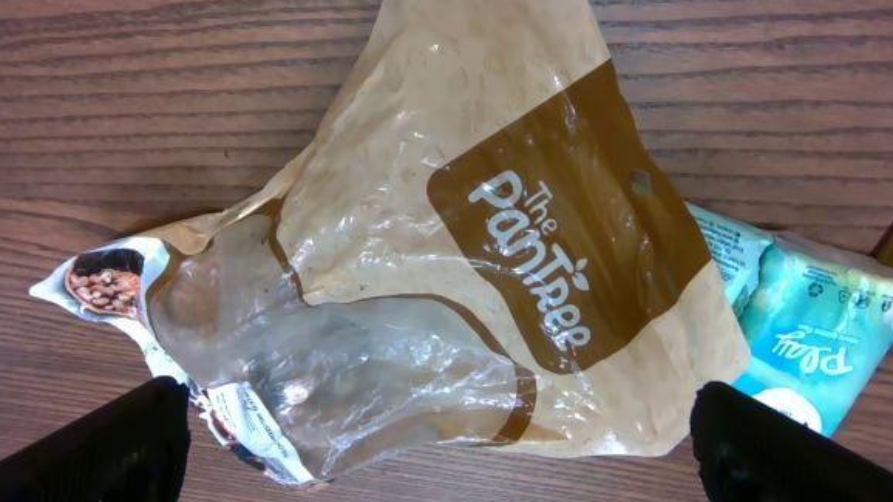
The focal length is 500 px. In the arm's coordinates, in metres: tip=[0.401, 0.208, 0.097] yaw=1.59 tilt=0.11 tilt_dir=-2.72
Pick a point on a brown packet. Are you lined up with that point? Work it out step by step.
Brown packet: pixel (454, 291)
Where the gripper would land: (460, 294)
Gap right in the picture ~ -0.002 m
Gap up in the picture ~ 0.001 m
Picture right, in the arm's axes = (cos(yaw), sin(yaw)) = (cos(1.59), sin(1.59)) = (-0.019, 1.000)
Picture up, in the arm's axes = (-sin(yaw), cos(yaw)) = (-1.000, -0.019)
Move = gap right * picture right + gap up * picture up = -0.002 * (-0.019, 1.000) + 0.001 * (-1.000, -0.019) = (-0.001, -0.002) m
Goal = tip + move = (0.401, 0.208) + (-0.001, -0.002) = (0.400, 0.206) m
Distance to move = sqrt((-0.001)**2 + (-0.002)**2) = 0.002 m
Lined up (within 0.02 m)? 0.002 < 0.02, so yes
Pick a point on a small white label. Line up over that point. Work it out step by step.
Small white label: pixel (243, 414)
Where the gripper would land: (460, 294)
Gap right in the picture ~ -0.082 m
Gap up in the picture ~ -0.065 m
Picture right, in the arm's axes = (cos(yaw), sin(yaw)) = (cos(1.59), sin(1.59)) = (-0.019, 1.000)
Picture up, in the arm's axes = (-sin(yaw), cos(yaw)) = (-1.000, -0.019)
Move = gap right * picture right + gap up * picture up = -0.082 * (-0.019, 1.000) + (-0.065) * (-1.000, -0.019) = (0.067, -0.081) m
Goal = tip + move = (0.401, 0.208) + (0.067, -0.081) = (0.468, 0.127) m
Distance to move = sqrt(0.067**2 + (-0.081)**2) = 0.105 m
Lined up before moving (within 0.02 m)? 0.105 >= 0.02, so no
